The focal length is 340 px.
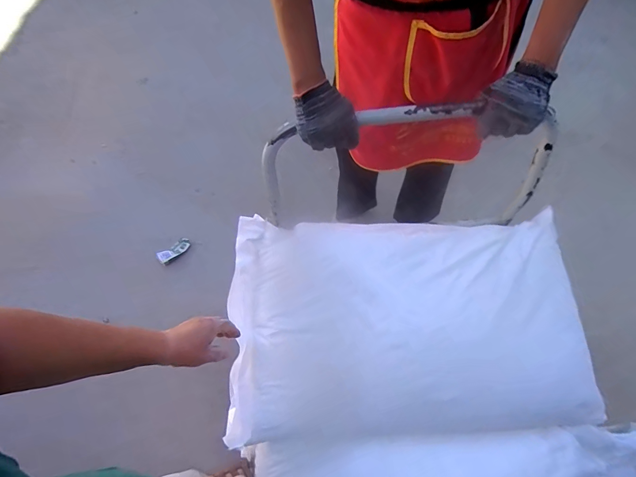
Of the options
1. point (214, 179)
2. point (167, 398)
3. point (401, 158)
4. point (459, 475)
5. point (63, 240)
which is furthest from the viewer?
point (63, 240)

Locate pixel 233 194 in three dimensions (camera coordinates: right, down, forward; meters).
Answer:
(-0.421, -0.217, 1.698)

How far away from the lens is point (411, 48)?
58.4 centimetres

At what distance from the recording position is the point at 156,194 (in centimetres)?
178.8

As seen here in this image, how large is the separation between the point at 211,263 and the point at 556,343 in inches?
70.58

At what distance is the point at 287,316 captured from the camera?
657mm

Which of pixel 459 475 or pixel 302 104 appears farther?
pixel 459 475

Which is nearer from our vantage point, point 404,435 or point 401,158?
point 404,435

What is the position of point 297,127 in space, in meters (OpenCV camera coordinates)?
(-0.031, -0.170, 0.523)

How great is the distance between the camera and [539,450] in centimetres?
61.8

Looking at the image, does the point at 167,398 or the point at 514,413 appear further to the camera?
the point at 167,398

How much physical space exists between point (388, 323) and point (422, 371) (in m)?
0.104

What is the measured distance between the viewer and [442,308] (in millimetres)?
641

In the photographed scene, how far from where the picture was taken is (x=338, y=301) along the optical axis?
62.8cm

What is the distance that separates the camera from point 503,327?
2.078 feet

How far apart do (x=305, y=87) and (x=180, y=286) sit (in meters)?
1.888

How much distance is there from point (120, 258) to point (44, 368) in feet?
5.828

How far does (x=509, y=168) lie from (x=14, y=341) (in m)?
1.430

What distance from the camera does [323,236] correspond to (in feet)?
2.210

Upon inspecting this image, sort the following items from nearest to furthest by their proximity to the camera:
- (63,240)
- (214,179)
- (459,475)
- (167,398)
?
(459,475) → (167,398) → (214,179) → (63,240)

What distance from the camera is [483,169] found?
1.311m

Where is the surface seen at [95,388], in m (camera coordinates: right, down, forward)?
(-0.625, 0.421, 0.958)

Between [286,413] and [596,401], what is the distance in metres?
0.586
